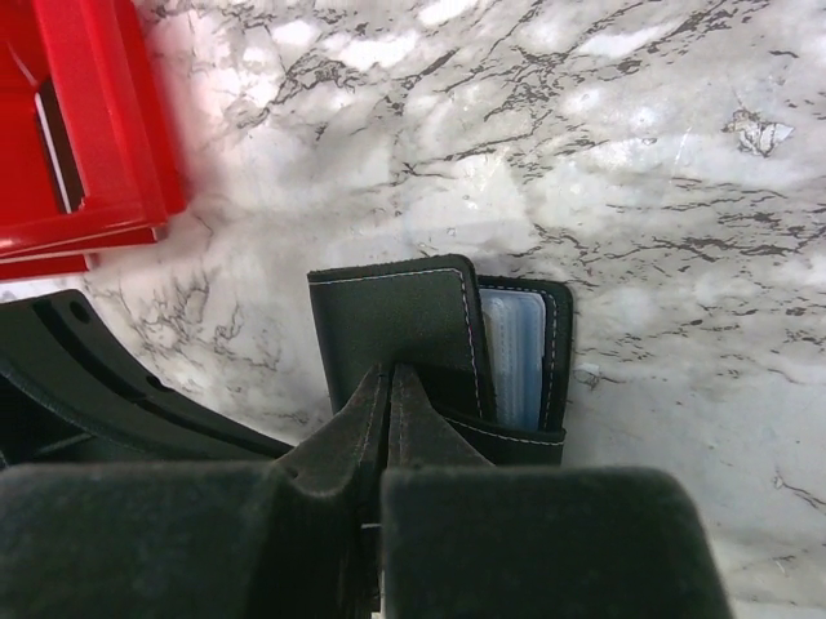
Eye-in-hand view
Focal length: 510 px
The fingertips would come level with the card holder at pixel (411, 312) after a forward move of 1.1cm.
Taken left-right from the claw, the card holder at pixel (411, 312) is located 0.4cm to the right.
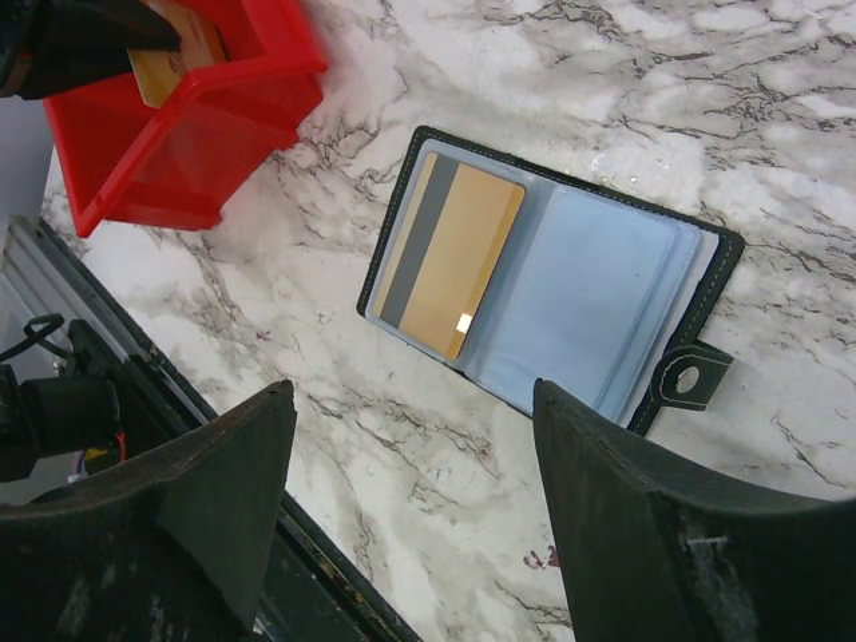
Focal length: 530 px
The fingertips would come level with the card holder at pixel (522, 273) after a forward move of 8.4cm.
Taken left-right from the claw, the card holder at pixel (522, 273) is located 4.6cm to the right.
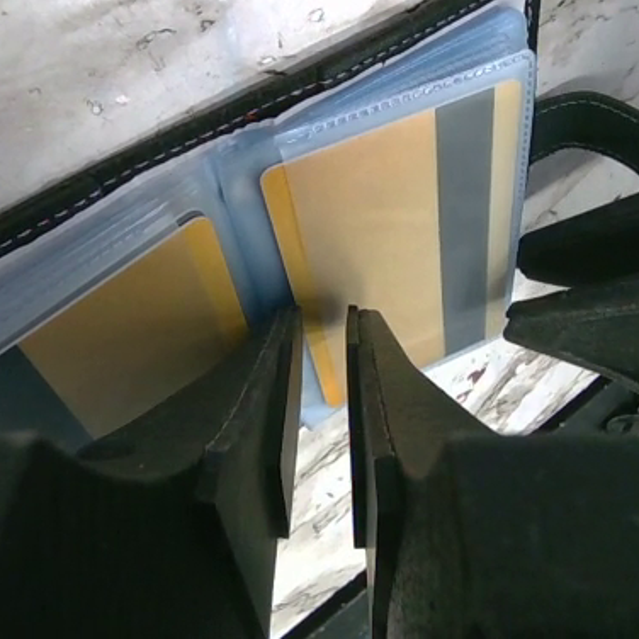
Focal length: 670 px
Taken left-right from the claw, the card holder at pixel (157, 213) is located 2.5cm to the left.
